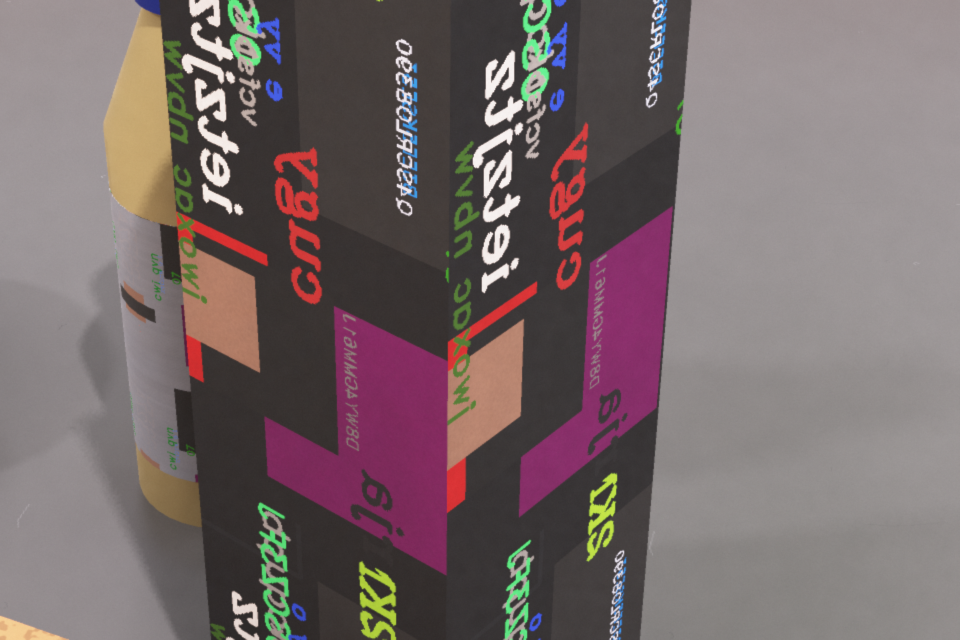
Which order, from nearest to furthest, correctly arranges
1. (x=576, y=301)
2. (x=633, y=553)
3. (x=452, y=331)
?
1. (x=452, y=331)
2. (x=576, y=301)
3. (x=633, y=553)

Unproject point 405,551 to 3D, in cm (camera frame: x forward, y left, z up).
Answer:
(38.9, 1.4, -4.5)

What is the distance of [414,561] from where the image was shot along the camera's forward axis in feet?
1.275

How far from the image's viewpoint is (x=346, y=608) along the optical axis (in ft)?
1.348

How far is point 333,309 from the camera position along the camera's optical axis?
370mm

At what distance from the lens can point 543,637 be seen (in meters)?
0.427

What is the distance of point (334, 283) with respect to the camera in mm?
367

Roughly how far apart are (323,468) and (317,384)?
0.065ft

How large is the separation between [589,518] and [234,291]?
9.2 centimetres

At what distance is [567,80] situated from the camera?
0.353 meters

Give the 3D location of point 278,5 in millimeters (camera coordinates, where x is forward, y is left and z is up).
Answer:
(343, 34, 54)

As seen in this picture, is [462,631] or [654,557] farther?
[654,557]

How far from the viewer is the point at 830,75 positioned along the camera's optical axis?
743 millimetres

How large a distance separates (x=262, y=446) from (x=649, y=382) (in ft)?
0.269

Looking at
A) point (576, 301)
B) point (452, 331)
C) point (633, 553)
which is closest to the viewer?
point (452, 331)

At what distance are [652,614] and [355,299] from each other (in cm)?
17.0

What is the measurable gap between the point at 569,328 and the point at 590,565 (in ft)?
0.226

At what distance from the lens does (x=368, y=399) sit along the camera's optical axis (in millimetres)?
376

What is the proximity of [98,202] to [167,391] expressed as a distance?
6.81 inches

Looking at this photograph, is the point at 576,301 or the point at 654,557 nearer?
the point at 576,301

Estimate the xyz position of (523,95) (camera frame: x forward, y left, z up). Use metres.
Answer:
(0.343, -0.007, 0.038)

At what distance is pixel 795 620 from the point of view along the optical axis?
0.500m
